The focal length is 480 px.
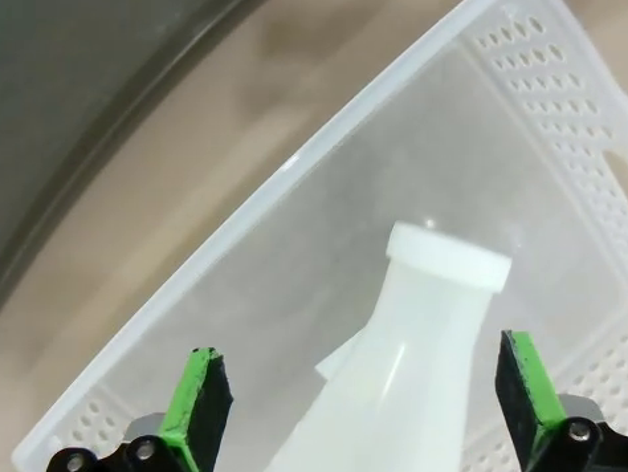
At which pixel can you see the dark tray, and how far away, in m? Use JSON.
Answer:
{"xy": [62, 45], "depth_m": 0.194}

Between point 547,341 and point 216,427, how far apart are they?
0.199 m

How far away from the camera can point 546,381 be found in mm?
106

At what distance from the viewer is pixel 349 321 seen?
0.237 meters

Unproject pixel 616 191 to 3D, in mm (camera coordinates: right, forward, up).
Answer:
(129, 176, 20)

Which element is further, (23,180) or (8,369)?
(8,369)

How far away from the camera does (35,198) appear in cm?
21.6

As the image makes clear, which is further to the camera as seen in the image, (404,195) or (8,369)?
(8,369)

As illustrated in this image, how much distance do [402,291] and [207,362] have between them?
0.087 meters

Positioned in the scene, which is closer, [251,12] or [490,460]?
[251,12]

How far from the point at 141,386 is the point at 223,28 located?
191 mm

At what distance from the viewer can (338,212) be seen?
219 mm

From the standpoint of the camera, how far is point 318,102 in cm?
20.7

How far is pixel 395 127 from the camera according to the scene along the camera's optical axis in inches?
8.16

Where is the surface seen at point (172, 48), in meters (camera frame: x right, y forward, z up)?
(-0.064, 0.197, 0.083)

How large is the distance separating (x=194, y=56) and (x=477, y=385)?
226mm

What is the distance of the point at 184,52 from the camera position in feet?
0.650

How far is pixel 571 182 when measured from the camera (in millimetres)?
214
